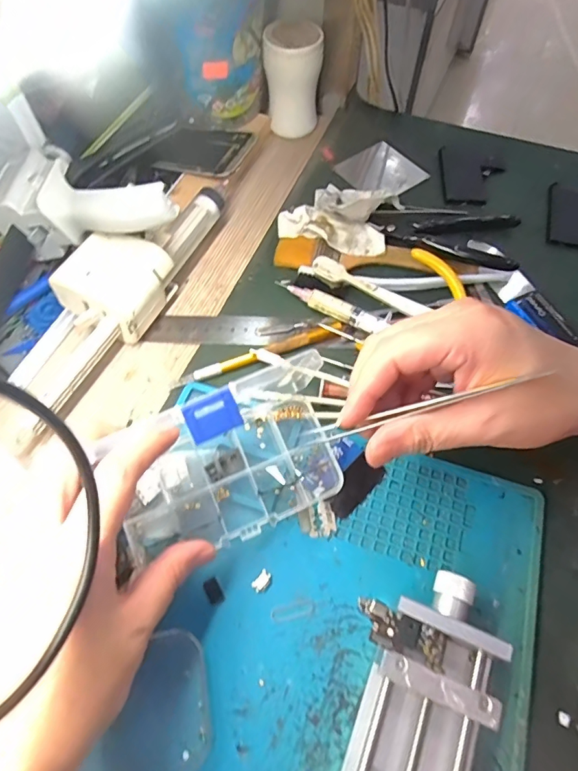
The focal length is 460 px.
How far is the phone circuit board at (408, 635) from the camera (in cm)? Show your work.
Edge pixels: (358, 606), (446, 649)
Physical span ≈ 4.9 cm
Span in the image = √((446 − 358)² + (649 − 606)²) = 98 px
Distance = focal length × physical span ÷ span in the image = 460 × 4.9 ÷ 98 = 23.0 cm
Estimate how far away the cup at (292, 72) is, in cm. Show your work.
Edge pixels: (292, 23), (292, 139)
Physical span ≈ 11.1 cm
Span in the image = 139 − 23 = 116 px
Distance = focal length × physical span ÷ span in the image = 460 × 11.1 ÷ 116 = 44.0 cm
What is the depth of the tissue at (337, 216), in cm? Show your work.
Edge pixels: (276, 224), (384, 237)
Physical span ≈ 9.3 cm
Span in the image = √((384 − 276)² + (237 − 224)²) = 109 px
Distance = focal length × physical span ÷ span in the image = 460 × 9.3 ÷ 109 = 39.2 cm
